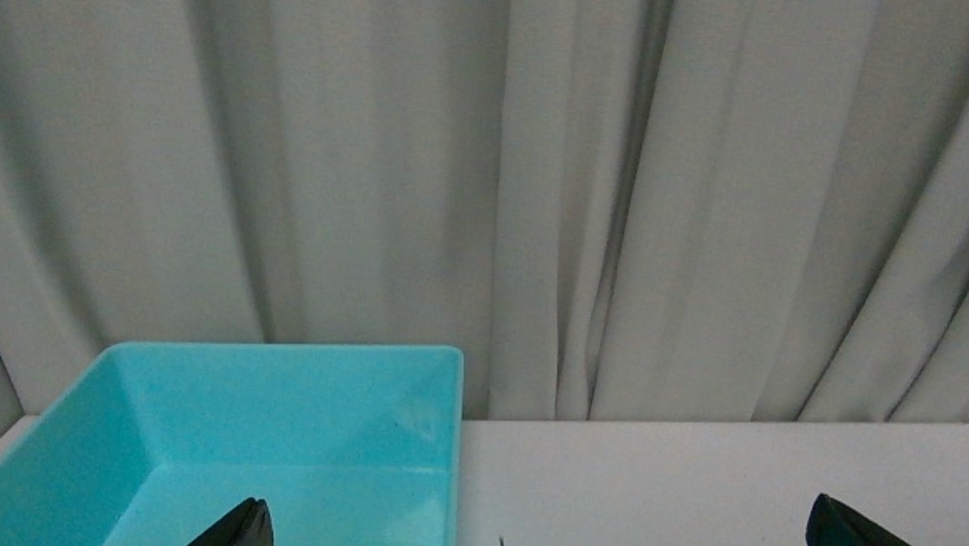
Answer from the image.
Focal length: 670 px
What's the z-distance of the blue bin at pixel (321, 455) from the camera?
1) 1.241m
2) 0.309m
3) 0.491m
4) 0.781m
3) 0.491m
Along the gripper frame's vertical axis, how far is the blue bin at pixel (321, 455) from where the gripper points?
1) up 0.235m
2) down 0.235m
2) down 0.235m
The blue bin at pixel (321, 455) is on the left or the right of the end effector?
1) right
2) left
2) left
